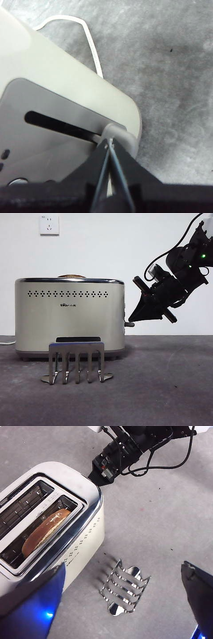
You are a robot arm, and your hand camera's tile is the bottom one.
State the distance between the gripper fingertips and the rack at (124, 585). [inches] Answer: About 14.6 inches.
